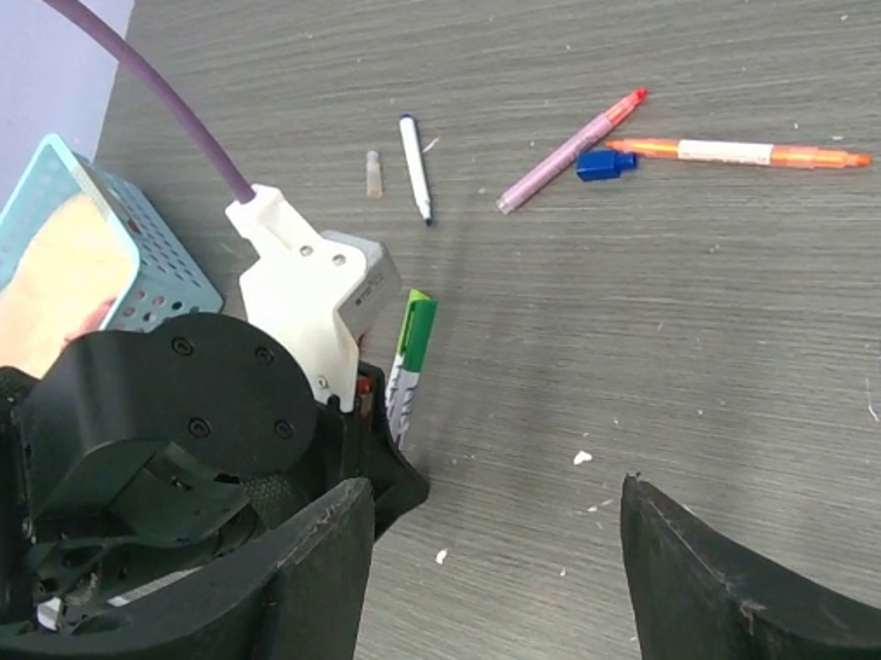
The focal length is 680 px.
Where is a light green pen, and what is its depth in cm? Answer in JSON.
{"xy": [418, 317], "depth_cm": 42.9}
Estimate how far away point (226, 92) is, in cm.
58.4
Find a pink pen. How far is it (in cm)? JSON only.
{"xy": [600, 127], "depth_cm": 38.7}
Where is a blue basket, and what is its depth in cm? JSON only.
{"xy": [169, 286], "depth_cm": 49.5}
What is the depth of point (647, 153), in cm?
37.5
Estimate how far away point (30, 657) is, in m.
0.044
